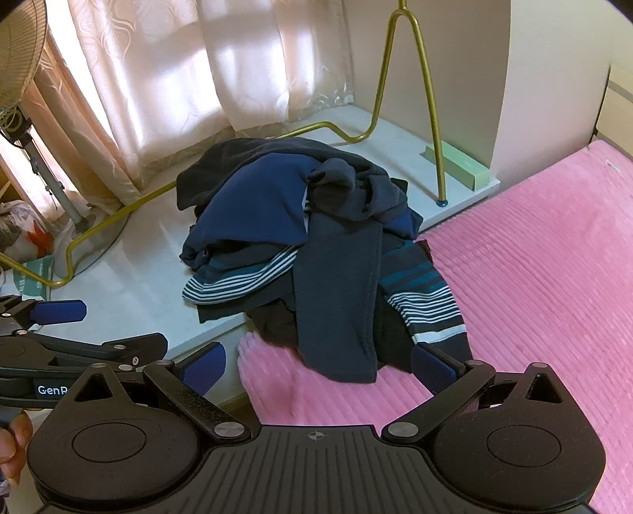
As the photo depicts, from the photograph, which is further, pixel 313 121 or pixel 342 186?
pixel 313 121

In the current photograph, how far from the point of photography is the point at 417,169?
2.274 feet

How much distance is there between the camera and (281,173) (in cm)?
43.1

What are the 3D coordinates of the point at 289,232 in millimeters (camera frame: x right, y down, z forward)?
(-33, -53, 440)

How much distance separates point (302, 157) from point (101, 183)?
2.301 ft

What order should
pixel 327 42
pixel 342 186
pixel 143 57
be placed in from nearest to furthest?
1. pixel 342 186
2. pixel 143 57
3. pixel 327 42

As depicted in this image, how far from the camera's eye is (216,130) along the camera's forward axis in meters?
0.899

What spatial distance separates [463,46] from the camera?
18.62 inches

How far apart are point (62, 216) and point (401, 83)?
51.38 inches

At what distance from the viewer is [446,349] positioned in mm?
437

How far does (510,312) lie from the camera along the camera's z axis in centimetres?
44.3

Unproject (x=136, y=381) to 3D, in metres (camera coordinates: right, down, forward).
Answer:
(-0.054, 0.035, 0.075)

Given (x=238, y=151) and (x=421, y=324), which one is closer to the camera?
(x=421, y=324)

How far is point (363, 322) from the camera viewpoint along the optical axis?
1.481 ft

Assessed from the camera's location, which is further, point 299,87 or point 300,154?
point 299,87

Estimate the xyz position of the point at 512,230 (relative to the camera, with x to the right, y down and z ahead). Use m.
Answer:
(0.444, -0.082, 0.534)

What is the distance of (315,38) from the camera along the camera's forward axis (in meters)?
0.733

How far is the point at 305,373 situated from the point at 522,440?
44.7cm

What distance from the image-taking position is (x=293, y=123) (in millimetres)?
919

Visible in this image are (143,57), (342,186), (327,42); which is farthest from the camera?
(327,42)

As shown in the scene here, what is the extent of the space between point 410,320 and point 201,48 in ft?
2.951

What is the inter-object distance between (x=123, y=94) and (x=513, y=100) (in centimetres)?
105.0

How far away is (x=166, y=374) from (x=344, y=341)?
0.393 metres
